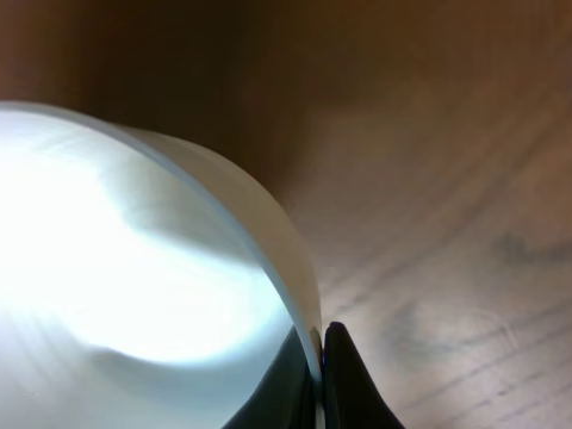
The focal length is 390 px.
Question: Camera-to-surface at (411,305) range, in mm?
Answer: 200

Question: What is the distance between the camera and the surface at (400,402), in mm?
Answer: 213

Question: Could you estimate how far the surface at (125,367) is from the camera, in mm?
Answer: 141

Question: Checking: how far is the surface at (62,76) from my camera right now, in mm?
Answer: 197

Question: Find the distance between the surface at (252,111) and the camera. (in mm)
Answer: 189

